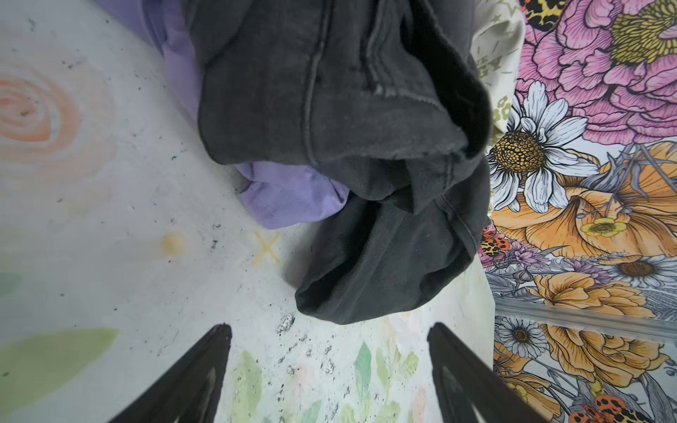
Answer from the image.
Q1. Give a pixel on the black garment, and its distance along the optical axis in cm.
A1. (x=348, y=109), 7.2cm

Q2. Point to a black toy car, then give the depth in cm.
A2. I can't tell, because I don't see any black toy car.

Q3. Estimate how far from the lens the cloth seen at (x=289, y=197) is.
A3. 18.0cm.

